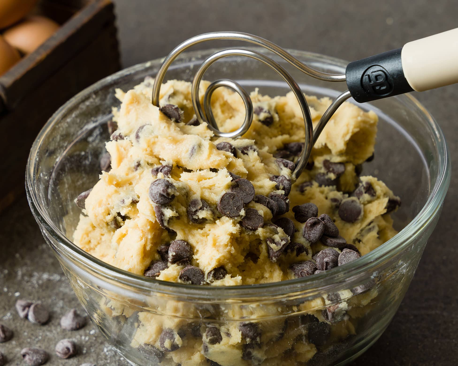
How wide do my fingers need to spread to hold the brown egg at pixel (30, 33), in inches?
1.8

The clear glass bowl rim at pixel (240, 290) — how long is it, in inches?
8.4

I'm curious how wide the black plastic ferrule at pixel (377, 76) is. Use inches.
0.9

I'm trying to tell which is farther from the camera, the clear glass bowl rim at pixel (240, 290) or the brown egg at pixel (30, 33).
brown egg

